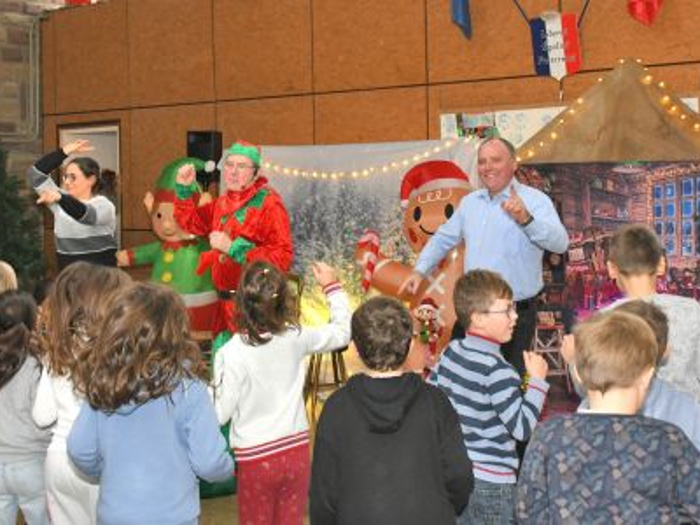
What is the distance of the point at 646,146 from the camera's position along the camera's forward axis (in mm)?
5850

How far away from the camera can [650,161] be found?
17.7ft

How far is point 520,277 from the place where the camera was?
499 centimetres

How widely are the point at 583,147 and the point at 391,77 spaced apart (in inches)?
107

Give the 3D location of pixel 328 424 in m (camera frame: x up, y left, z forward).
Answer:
(-0.40, 0.05, 2.80)

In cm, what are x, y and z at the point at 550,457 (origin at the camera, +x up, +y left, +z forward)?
(-41, -42, 239)

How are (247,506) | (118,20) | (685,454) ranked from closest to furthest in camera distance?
(685,454) < (247,506) < (118,20)

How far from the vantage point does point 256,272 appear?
3.53 meters

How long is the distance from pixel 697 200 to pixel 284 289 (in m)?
2.57

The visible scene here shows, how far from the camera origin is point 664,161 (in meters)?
5.36

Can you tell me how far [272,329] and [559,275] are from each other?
7.96 feet

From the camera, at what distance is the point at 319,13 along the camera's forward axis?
346 inches

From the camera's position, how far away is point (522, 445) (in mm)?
4510

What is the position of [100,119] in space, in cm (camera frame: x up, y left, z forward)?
(134, 234, 1057)

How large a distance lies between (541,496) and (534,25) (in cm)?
541

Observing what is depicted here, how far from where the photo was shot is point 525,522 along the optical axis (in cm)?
245

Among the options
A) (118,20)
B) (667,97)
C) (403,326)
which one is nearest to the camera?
(403,326)

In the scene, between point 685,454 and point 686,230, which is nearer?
point 685,454

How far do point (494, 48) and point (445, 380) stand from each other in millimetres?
4917

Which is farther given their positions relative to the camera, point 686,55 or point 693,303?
point 686,55

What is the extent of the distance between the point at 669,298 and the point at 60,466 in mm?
1847

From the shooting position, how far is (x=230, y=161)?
5.25 meters

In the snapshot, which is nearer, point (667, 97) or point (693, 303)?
point (693, 303)
